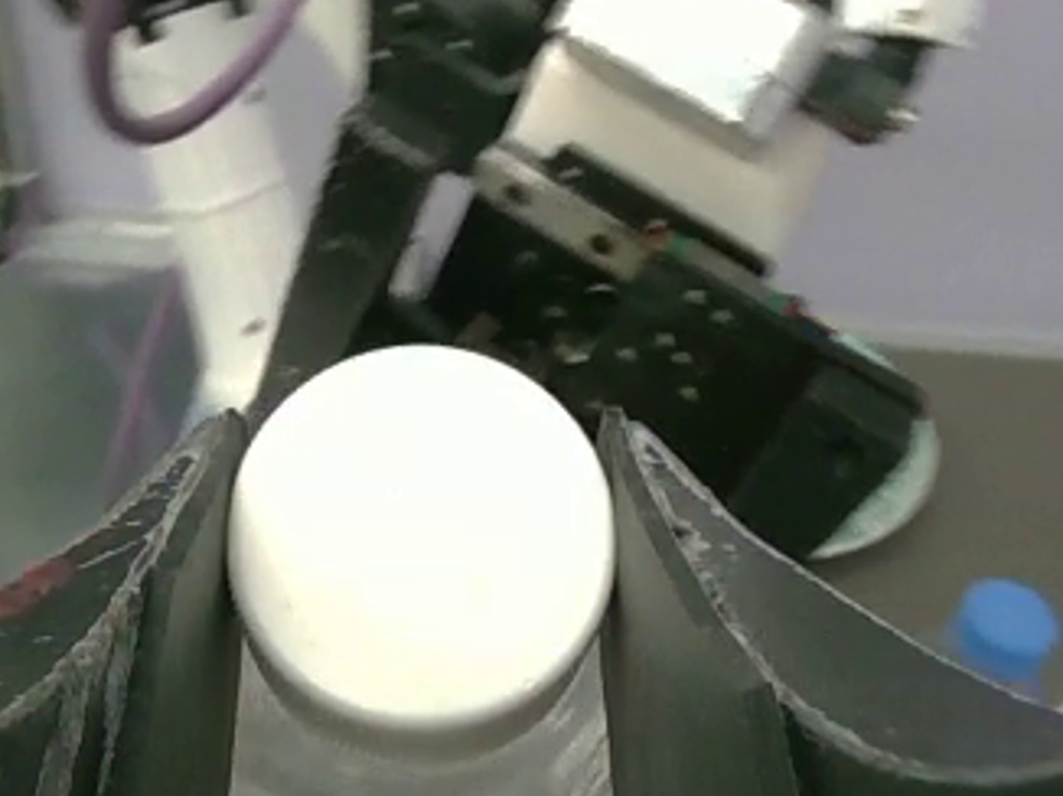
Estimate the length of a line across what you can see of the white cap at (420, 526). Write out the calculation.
Real span ≈ 4.1 cm
Edge pixels: (420, 347), (420, 745)
Span in pixels = 745 - 347 = 398 px
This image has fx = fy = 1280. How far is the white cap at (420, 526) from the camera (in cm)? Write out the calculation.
Depth = focal length * real span / span in pixels = 1280 * 4.1 / 398 = 13.2 cm
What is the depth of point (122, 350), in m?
0.858
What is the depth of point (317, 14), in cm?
41.8
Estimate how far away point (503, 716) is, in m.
0.116
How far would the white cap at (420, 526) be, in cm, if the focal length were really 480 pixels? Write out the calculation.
Depth = focal length * real span / span in pixels = 480 * 4.1 / 398 = 4.9 cm
